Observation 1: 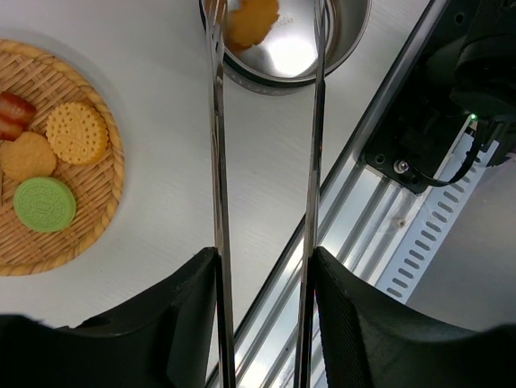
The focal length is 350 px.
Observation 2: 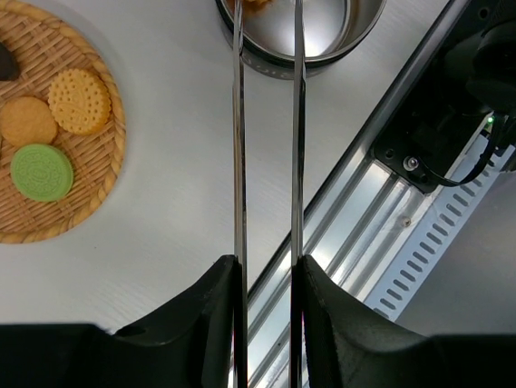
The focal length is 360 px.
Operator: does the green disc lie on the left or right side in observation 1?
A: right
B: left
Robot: B
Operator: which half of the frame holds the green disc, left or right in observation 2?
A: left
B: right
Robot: A
